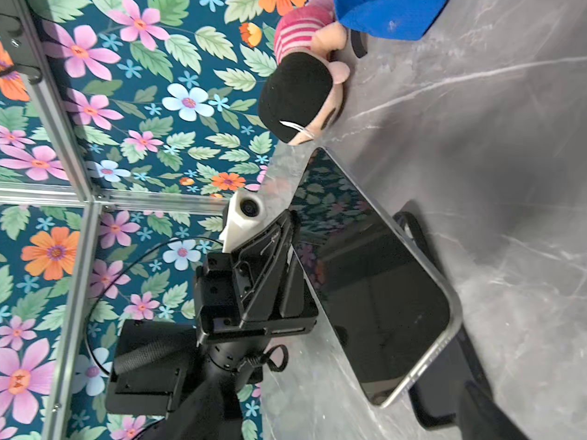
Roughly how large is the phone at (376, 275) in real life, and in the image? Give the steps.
Real span: about 14.6 cm
Edge pixels: (315, 150), (423, 371)
Span in the image = sqrt((423 - 315)^2 + (371 - 150)^2) = 246 px
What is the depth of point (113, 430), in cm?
65.9
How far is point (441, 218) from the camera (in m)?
0.235
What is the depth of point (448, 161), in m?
0.232
